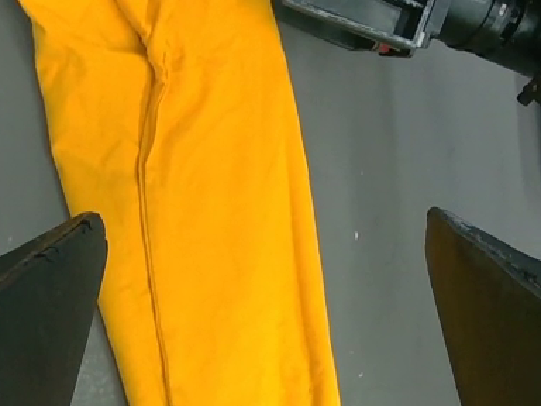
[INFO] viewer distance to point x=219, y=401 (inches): 13.2
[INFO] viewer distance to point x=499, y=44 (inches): 14.3
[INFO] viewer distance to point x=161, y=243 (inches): 12.7
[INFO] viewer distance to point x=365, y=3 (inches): 12.2
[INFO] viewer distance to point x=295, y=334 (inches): 15.0
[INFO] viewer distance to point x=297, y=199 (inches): 15.3
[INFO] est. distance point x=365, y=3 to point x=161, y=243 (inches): 7.2
